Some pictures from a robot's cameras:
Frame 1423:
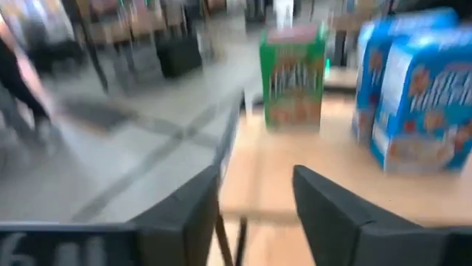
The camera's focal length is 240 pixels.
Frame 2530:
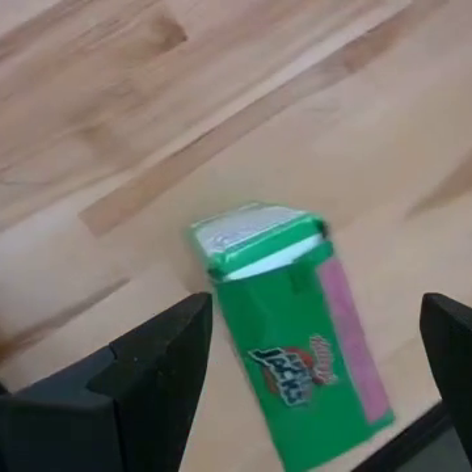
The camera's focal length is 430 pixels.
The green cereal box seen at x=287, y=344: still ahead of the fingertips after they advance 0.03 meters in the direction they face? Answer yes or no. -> no
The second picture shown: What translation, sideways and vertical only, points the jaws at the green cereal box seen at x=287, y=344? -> left: 0.01 meters, down: 0.02 meters
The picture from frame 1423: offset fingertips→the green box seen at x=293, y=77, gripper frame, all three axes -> right: 0.06 meters, up: 0.02 meters, forward: 0.20 meters
